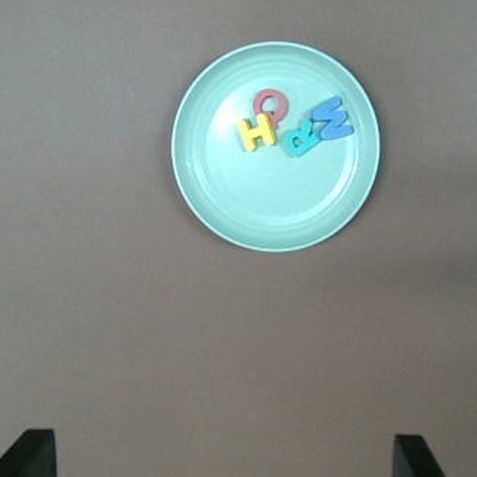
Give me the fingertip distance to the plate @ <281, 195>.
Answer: about 429 millimeters
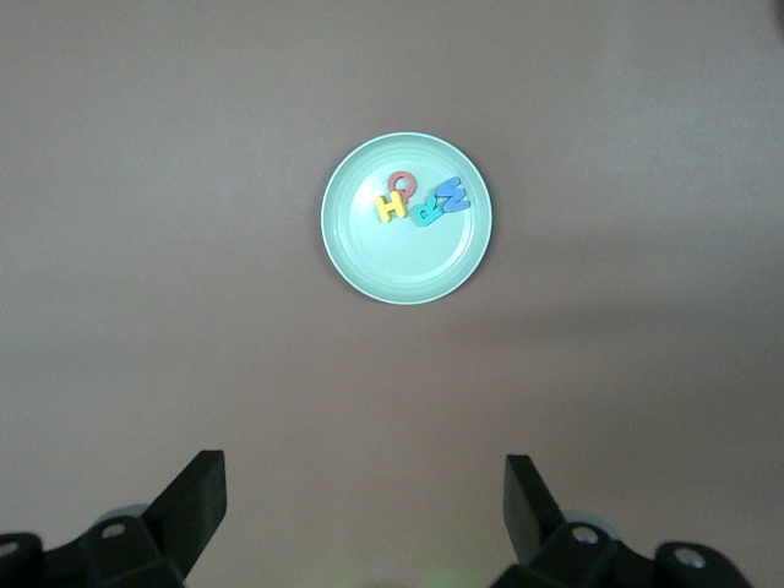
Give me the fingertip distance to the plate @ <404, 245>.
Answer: about 436 millimeters
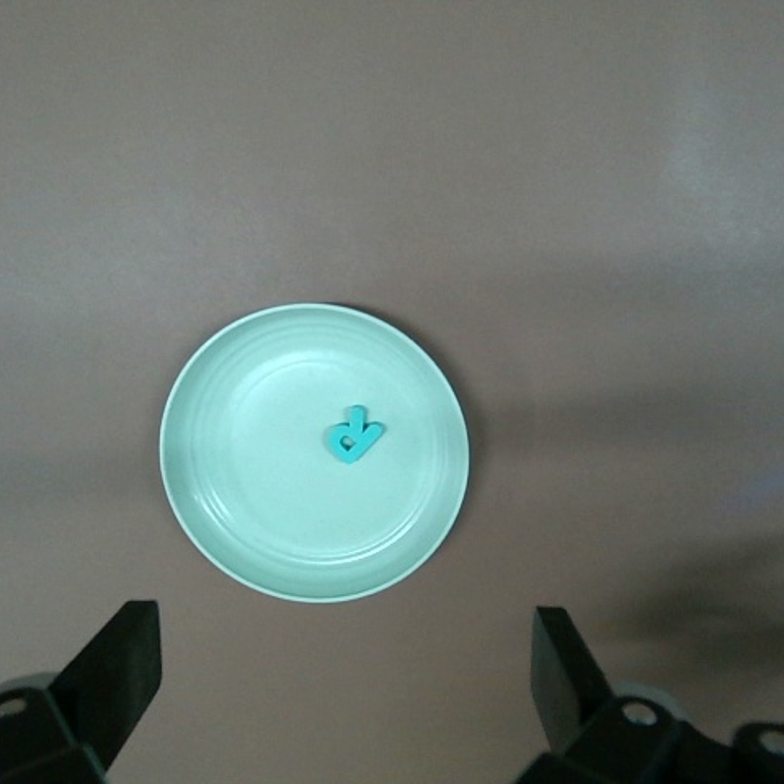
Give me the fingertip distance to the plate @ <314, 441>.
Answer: about 267 millimeters
